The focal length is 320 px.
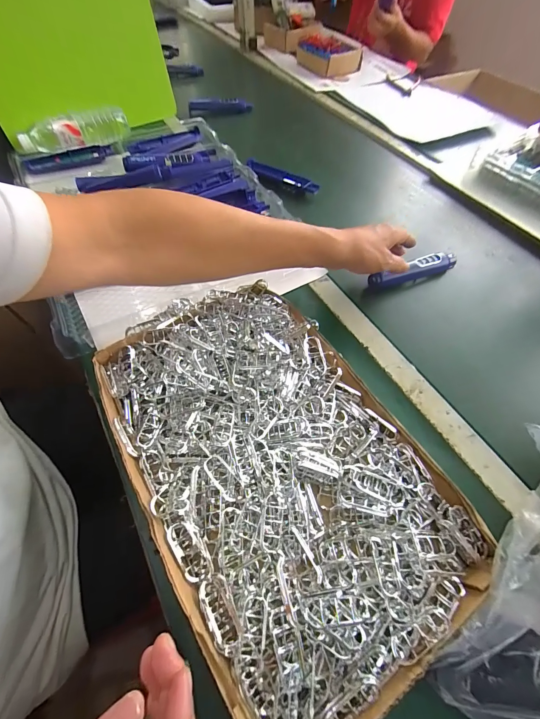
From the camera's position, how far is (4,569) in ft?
1.039

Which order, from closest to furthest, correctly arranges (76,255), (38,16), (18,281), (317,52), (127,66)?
(18,281)
(76,255)
(38,16)
(127,66)
(317,52)

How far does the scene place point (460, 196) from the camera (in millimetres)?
694

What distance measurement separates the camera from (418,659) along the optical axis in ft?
0.804

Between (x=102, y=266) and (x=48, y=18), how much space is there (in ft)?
2.044

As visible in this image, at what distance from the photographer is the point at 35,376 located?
2.077 ft

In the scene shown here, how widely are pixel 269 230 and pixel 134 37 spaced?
0.546 metres

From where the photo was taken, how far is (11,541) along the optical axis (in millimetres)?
336

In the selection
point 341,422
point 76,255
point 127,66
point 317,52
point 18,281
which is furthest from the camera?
point 317,52

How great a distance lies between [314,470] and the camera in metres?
0.324

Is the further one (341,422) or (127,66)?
(127,66)

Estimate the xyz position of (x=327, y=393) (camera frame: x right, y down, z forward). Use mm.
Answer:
(70, 41, 376)

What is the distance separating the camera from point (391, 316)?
1.801 ft

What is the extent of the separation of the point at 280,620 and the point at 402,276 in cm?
49.3

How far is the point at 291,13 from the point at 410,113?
2.212 ft

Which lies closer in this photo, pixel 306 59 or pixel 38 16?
pixel 38 16

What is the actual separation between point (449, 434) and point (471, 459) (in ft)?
0.113

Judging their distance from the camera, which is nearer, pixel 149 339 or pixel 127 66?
pixel 149 339

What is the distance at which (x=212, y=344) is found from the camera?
1.287 ft

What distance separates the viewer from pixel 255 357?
0.379 meters

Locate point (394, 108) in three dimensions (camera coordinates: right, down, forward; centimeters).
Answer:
(39.7, -79.7, 100.1)

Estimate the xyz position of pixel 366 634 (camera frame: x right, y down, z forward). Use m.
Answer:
(0.080, 0.227, 0.258)

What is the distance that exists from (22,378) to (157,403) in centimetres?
44.1
